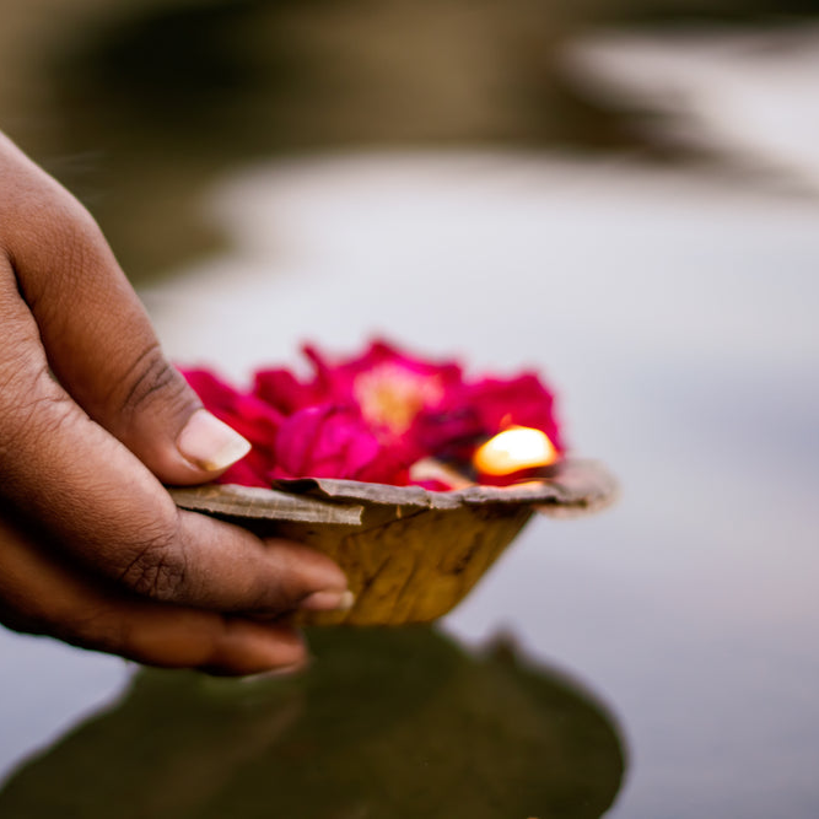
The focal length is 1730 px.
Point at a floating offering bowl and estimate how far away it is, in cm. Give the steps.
Pixel: (404, 533)
Opposite edges: (183, 507), (610, 500)
Span in pixels = √((610 - 183)² + (507 - 500)²) = 427 px
Actual span ≈ 9.5 cm
Depth = focal length · actual span / span in pixels = 1730 · 9.5 / 427 = 38.5 cm
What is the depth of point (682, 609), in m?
0.480
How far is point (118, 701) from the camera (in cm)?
43.4
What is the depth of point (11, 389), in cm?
35.1
